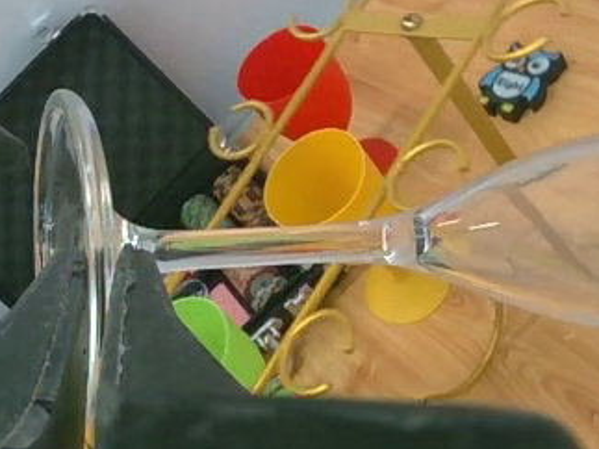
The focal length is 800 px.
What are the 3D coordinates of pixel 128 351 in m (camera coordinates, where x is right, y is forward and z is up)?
(-0.020, 0.093, -0.015)

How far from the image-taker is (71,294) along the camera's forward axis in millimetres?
114

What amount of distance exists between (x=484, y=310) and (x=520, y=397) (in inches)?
2.94

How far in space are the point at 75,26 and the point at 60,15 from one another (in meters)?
0.041

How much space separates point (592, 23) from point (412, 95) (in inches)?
6.45

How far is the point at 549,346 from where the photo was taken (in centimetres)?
62.9

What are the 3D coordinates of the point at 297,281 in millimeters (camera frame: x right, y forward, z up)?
(-5, 718, -49)

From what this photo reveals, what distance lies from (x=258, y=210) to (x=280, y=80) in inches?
5.40

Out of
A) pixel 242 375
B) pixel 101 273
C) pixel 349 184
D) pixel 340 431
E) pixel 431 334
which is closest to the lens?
pixel 340 431

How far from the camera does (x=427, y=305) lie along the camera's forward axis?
68.9 centimetres

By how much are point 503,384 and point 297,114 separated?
10.08 inches

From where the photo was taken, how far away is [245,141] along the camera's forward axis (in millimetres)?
903

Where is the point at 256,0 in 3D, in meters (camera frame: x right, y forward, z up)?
(-0.052, 0.942, 0.265)

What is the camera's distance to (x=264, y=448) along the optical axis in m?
0.034

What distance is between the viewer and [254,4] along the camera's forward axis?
942mm

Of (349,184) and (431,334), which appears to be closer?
(349,184)

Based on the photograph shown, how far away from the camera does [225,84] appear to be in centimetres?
96.8

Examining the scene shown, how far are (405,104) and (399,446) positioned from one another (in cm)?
79.6

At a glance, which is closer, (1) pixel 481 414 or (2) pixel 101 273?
(1) pixel 481 414

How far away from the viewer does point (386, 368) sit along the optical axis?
2.227ft

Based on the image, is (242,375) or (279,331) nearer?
(242,375)

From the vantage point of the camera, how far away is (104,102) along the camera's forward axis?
2.682ft

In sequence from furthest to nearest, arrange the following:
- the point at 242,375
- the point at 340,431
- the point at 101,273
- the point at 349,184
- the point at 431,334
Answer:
1. the point at 431,334
2. the point at 349,184
3. the point at 242,375
4. the point at 101,273
5. the point at 340,431
